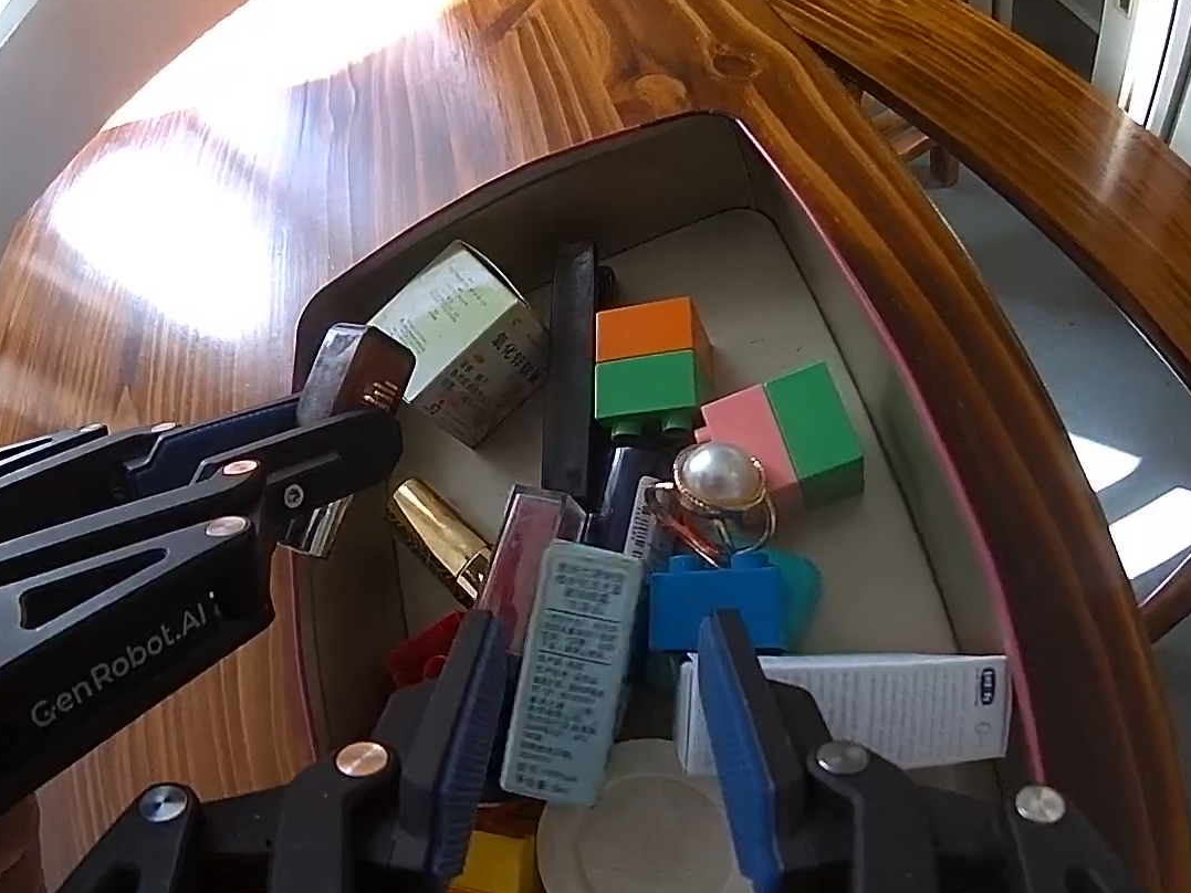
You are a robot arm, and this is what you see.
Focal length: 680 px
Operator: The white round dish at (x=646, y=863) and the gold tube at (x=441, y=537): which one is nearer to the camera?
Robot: white round dish
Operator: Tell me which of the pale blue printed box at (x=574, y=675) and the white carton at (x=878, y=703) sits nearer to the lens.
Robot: white carton
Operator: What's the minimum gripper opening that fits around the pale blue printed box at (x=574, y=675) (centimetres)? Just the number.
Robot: 2.5
